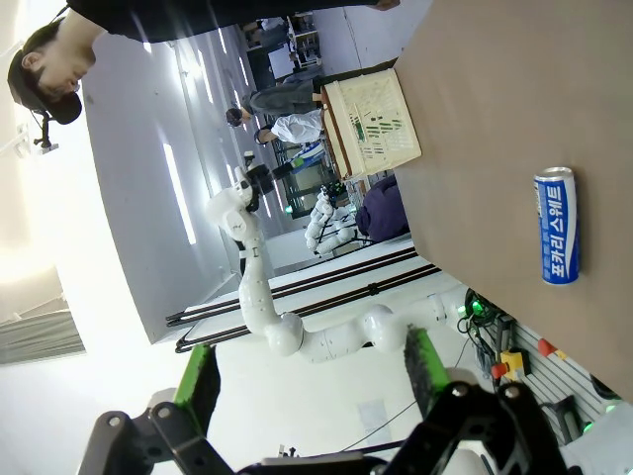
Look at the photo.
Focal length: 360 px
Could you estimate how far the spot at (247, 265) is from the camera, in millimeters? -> 1128 millimeters
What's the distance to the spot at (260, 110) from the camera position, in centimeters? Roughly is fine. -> 284 centimeters
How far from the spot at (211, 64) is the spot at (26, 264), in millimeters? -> 4303 millimeters
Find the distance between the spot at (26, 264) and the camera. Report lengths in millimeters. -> 3186 millimeters
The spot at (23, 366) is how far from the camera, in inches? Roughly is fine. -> 98 inches
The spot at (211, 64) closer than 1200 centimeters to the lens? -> Yes
